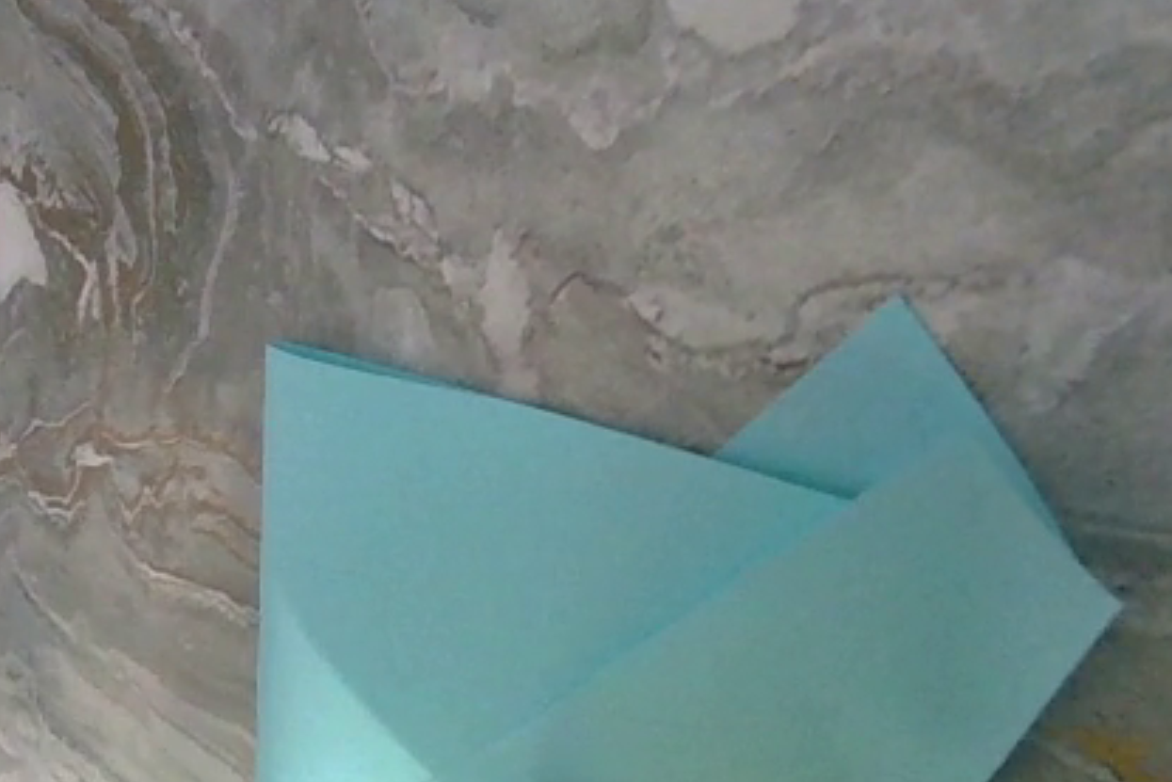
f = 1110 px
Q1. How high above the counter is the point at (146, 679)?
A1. Its height is 0.0 cm.

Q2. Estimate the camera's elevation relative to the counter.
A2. It's 6.6 cm up.

